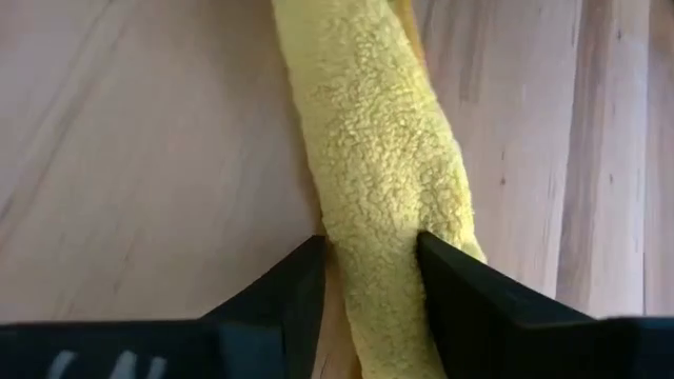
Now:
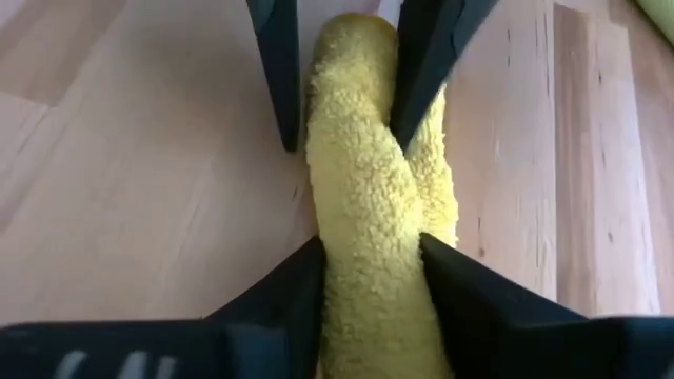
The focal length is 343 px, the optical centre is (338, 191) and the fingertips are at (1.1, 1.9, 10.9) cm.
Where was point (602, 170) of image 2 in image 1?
[611, 120]
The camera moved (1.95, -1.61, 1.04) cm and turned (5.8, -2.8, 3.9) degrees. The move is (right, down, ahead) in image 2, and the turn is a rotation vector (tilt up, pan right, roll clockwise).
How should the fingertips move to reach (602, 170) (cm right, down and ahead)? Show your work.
Match in image 1: (611, 120)
Lens distortion: small
Corrected for the turn = (611, 120) rotated by (-5.8, 2.8, -3.9) degrees = (629, 134)
Shift in y = 134 − 170 = -36 px
Pixels from centre = 134 − 191 = -57 px
Depth = (focal length × move down − pixels from centre × move ahead) ÷ shift = (343 × (-1.61) − (-57) × 1.04) ÷ (-36) = (-552.23 − (-59.28)) ÷ (-36) = -492.95 ÷ (-36) = 13.7 cm
Right of the camera ≈ 10.7 cm
Down from the camera ≈ -0.9 cm
From the fingertips = (right, down, depth) − fingertips = (10.7, -0.9, 13.7) − (1.1, 1.9, 10.9) = (9.6, -2.8, 2.8) cm
If I closed now, would that point be between the fingertips? no
